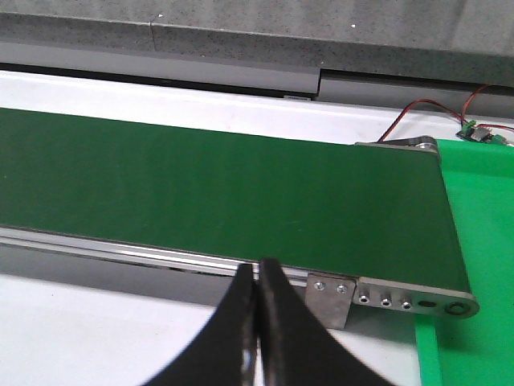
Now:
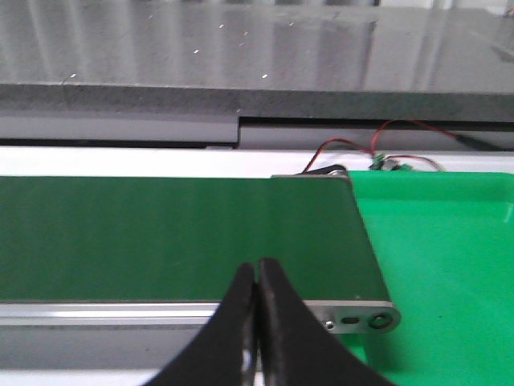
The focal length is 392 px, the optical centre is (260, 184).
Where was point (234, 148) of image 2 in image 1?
[312, 99]
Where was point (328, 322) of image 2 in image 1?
[405, 303]
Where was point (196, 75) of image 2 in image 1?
[281, 21]
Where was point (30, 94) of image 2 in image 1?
[120, 33]
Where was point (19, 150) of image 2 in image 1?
[108, 86]
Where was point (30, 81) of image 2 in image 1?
[120, 19]
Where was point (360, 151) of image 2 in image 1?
[448, 114]
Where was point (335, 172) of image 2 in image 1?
[423, 145]
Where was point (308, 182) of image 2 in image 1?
[395, 153]
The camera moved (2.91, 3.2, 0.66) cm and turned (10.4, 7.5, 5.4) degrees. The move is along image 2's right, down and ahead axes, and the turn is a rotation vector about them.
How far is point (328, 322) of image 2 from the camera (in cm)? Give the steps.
Same point in image 1: (405, 303)
Lens distortion: small
With the camera's turn undone = (405, 303) rotated by (-10.4, -7.5, -5.4) degrees = (371, 366)
Shift in y = 366 - 322 = 44 px
Pixels from centre = 366 - 184 = 182 px
Depth = (focal length × move down - pixels from centre × move ahead) / shift = (392 × 3.2 - 182 × 0.66) / 44 = (1254.4 - 120.12) / 44 = 1134.28 / 44 = 25.8 cm
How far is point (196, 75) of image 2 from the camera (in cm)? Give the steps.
Same point in image 1: (281, 21)
Lens distortion: small
With the camera's turn undone = (281, 21) rotated by (-10.4, -7.5, -5.4) degrees = (218, 100)
Shift in y = 100 - 75 = 25 px
Pixels from centre = 100 - 184 = -84 px
Depth = (focal length × move down - pixels from centre × move ahead) / shift = (392 × 3.2 - (-84) × 0.66) / 25 = (1254.4 - (-55.44)) / 25 = 1309.84 / 25 = 52.4 cm
